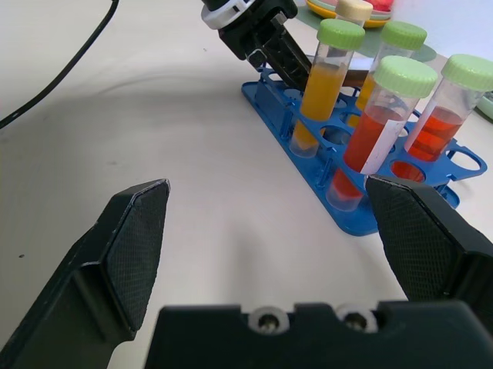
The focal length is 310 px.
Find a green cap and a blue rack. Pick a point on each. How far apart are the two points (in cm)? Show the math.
Green cap: at (404, 76), depth ~ 16.6 cm
Blue rack: at (276, 101), depth ~ 29.0 cm
Gap across the image ~ 6.1 cm
Depth gap = 29.0 - 16.6 = 12.4 cm
Total distance = sqrt(gap across the image**2 + depth gap**2) = sqrt(6.1**2 + 12.4**2) = 13.8 cm
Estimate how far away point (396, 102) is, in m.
0.175
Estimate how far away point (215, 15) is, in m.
0.247
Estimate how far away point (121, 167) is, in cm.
23.7
